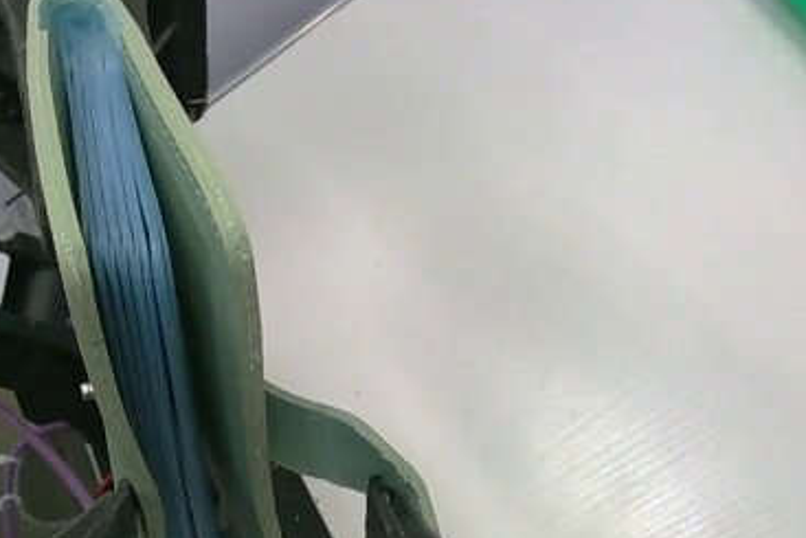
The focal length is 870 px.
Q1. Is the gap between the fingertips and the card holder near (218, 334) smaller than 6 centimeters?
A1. Yes.

